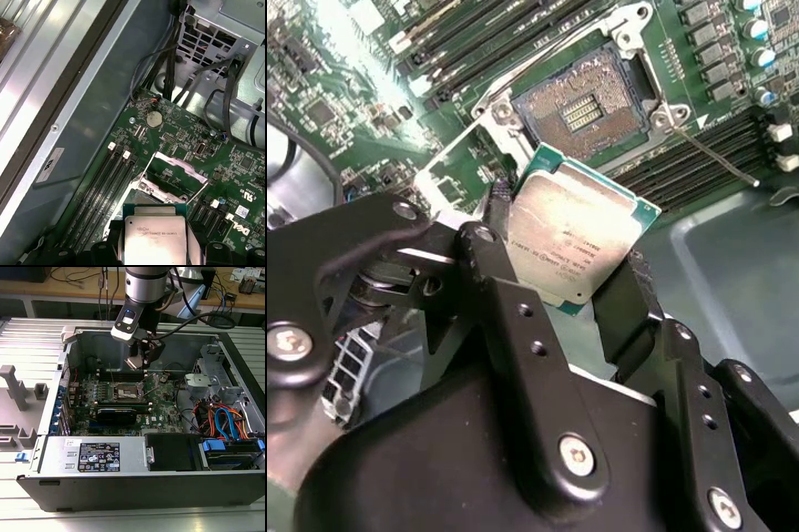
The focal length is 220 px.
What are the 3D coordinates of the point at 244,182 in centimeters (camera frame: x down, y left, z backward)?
(6.0, -13.4, -25.6)

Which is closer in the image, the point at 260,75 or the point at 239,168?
the point at 260,75

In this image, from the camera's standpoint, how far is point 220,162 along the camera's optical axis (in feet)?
0.857

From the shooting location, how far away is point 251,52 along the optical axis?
19.9cm

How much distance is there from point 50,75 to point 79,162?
0.160m

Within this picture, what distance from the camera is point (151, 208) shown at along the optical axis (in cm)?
15.7

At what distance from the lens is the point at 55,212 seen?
262 millimetres

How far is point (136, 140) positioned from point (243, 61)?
0.472 feet

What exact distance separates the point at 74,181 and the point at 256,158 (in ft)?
0.713

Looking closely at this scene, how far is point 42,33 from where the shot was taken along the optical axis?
32.8 centimetres

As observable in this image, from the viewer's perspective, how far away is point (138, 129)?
274mm

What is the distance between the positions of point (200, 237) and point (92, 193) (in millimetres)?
164

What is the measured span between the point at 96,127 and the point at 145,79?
0.361 feet

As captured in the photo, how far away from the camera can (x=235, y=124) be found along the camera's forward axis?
278 millimetres

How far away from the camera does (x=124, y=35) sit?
0.566 ft

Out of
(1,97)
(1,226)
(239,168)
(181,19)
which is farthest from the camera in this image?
(1,97)

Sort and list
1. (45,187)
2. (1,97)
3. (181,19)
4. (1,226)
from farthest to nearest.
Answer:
(1,97)
(181,19)
(45,187)
(1,226)

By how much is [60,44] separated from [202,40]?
0.205 m

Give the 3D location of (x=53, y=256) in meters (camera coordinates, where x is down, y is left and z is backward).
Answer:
(0.059, 0.038, -0.104)

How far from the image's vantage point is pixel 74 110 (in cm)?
13.0

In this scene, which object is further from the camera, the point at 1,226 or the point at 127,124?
the point at 127,124

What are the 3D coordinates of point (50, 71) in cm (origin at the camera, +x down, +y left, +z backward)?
(-8.8, 12.0, -32.3)

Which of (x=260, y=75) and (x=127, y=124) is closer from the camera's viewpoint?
(x=260, y=75)
